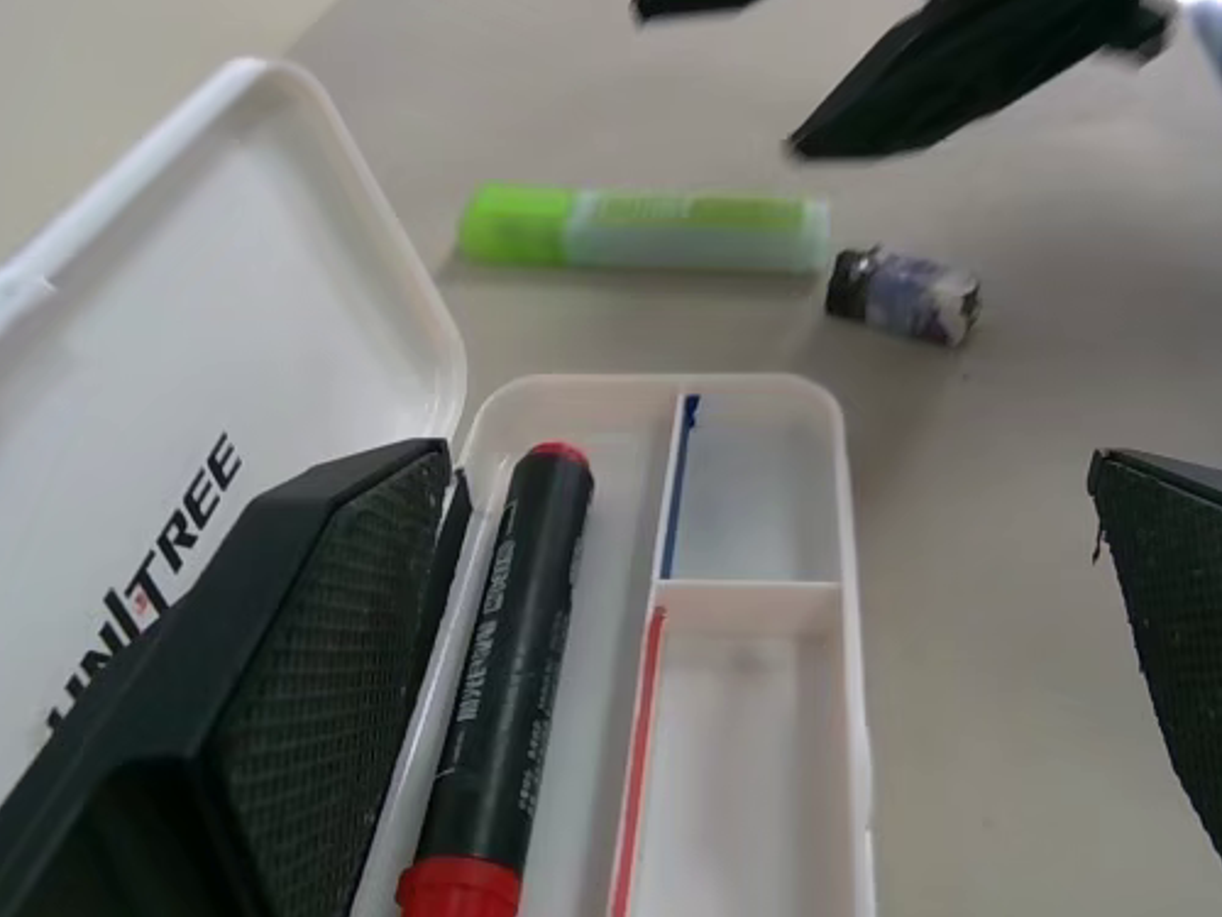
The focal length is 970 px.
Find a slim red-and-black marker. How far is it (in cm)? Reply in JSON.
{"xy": [455, 896], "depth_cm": 15.8}
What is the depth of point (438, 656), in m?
0.204
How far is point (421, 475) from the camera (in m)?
0.095
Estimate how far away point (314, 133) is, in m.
0.195
